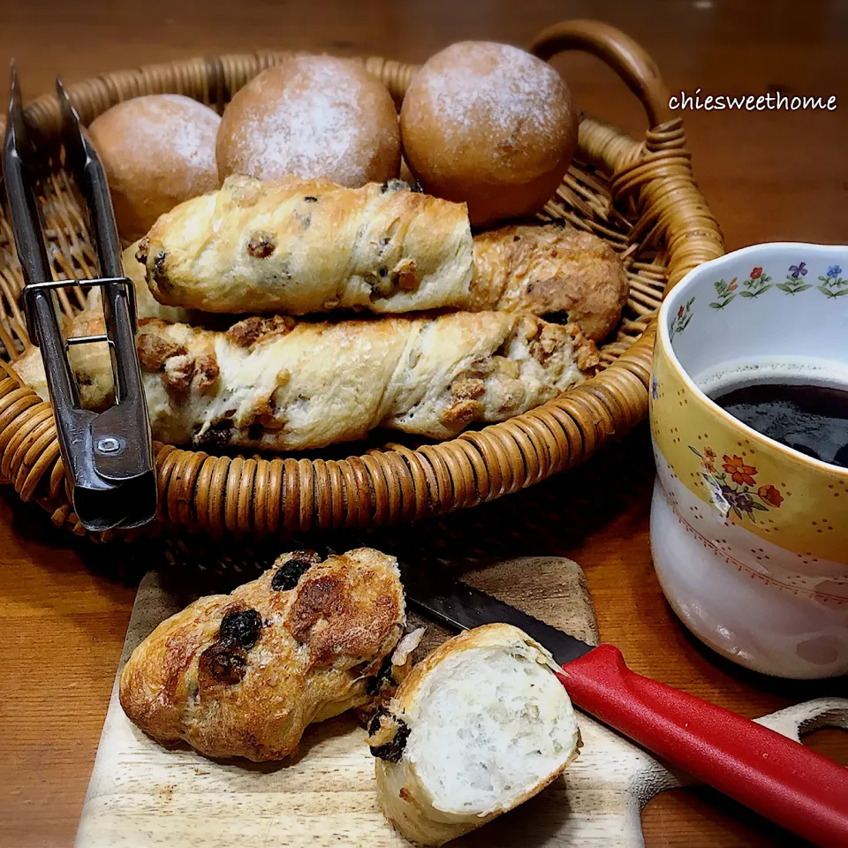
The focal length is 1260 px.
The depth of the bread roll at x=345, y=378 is four hundred thirty-nine millimetres.
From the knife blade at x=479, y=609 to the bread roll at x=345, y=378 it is ninety-two millimetres.
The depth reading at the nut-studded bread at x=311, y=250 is four hundred thirty-eight millimetres.
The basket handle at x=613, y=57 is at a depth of five hundred thirty millimetres.
